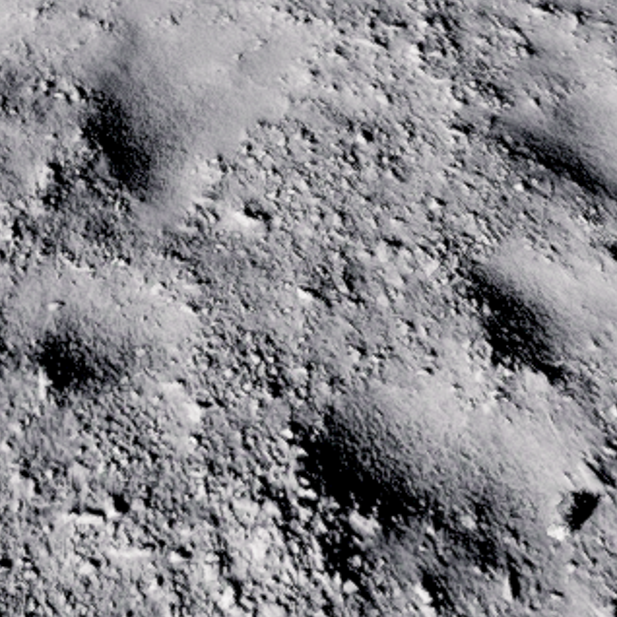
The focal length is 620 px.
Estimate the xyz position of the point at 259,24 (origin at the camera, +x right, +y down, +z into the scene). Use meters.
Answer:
(-0.32, -1.93, 4.10)

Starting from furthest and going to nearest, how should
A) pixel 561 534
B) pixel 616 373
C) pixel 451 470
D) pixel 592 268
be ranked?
pixel 592 268, pixel 616 373, pixel 451 470, pixel 561 534

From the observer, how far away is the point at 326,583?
2427 millimetres

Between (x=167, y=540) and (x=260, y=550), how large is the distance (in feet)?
1.16

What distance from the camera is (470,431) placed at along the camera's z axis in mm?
2679

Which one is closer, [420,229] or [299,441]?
[299,441]

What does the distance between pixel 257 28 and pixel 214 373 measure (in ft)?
8.11

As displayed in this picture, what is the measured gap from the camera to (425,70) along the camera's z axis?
3.83 metres

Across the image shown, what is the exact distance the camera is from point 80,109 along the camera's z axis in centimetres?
375

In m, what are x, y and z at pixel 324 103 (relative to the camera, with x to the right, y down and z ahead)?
(0.11, -1.26, 3.71)

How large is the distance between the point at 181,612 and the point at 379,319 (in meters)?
1.40

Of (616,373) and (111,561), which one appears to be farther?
(616,373)

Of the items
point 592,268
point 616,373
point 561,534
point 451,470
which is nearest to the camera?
point 561,534

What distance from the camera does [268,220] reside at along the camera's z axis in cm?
331

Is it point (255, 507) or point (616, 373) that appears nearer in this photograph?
point (255, 507)

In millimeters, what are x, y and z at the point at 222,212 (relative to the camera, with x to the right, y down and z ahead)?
(-439, -523, 3346)

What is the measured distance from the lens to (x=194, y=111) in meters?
3.72

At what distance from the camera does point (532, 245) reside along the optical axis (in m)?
3.15

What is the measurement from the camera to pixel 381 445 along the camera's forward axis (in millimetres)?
2672

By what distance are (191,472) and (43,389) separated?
0.76 m

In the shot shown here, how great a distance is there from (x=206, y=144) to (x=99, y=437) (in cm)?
169

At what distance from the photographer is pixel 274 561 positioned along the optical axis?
2.48 m

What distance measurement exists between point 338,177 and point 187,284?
1009mm
